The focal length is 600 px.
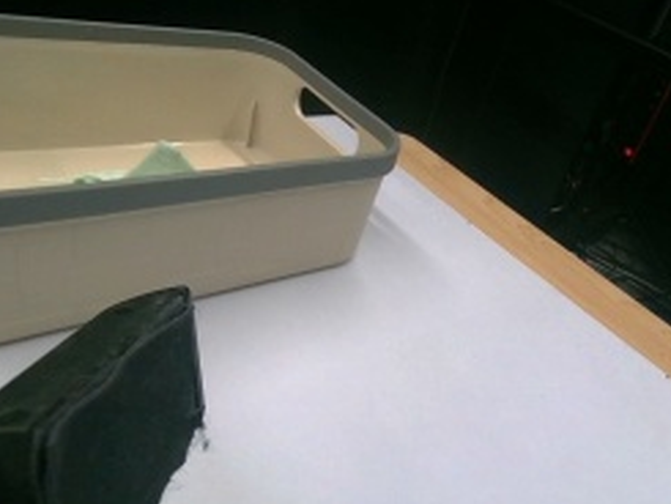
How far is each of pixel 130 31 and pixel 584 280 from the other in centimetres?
40.5

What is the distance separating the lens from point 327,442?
28.7 centimetres

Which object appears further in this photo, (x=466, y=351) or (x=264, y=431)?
(x=466, y=351)

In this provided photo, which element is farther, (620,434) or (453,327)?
(453,327)

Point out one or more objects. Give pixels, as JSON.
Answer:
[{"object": "green cloth", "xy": [152, 165]}]

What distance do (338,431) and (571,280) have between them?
0.291 meters

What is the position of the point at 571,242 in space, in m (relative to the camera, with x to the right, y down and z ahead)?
(0.751, -0.031, 1.812)

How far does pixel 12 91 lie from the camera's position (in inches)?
16.29

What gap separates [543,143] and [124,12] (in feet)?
3.383

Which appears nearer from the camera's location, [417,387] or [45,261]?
[45,261]

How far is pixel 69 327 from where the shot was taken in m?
0.318

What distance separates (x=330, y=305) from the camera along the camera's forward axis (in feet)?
1.224

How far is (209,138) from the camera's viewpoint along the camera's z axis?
50.8 centimetres

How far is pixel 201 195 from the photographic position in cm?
29.8

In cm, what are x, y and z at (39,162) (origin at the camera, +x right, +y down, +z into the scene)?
(-19.7, -6.0, 43.2)

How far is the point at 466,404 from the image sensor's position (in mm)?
326

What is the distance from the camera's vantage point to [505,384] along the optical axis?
344mm

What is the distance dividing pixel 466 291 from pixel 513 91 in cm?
120.4
